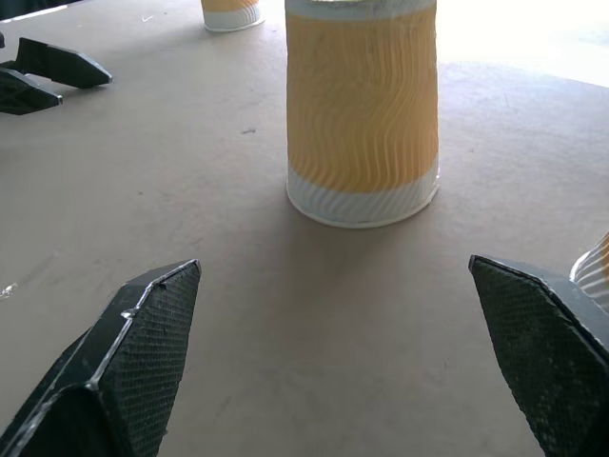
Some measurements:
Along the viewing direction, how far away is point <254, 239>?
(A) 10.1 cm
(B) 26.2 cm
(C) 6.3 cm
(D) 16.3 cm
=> D
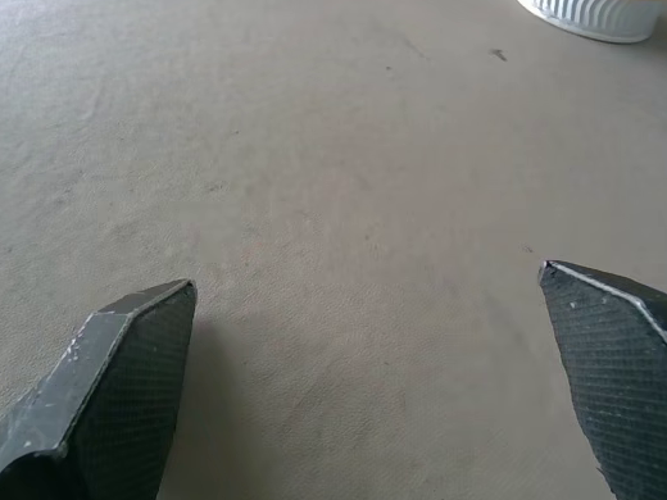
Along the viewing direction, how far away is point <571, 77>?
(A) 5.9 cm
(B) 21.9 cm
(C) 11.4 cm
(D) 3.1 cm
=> B
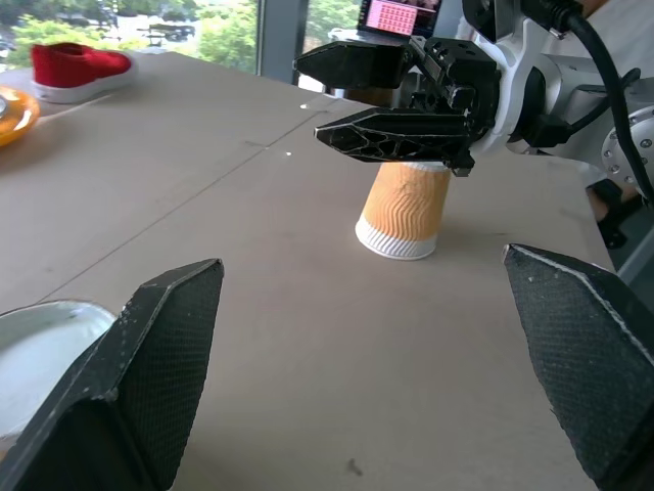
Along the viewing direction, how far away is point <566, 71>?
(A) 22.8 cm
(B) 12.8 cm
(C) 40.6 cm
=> A
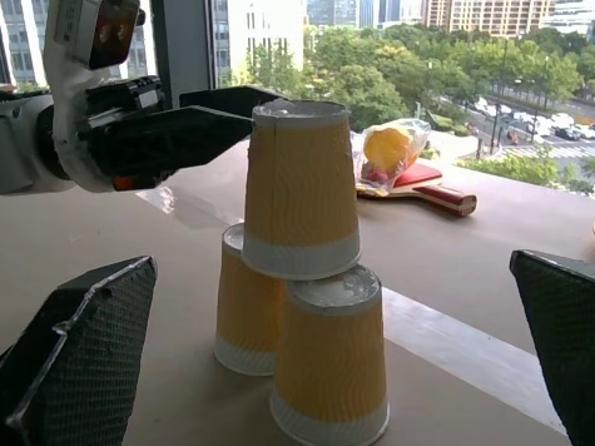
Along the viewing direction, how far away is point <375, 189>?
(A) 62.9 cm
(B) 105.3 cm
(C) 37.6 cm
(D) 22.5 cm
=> A
